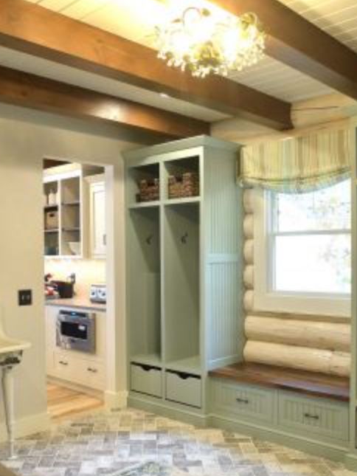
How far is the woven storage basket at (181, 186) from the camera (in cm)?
414.1
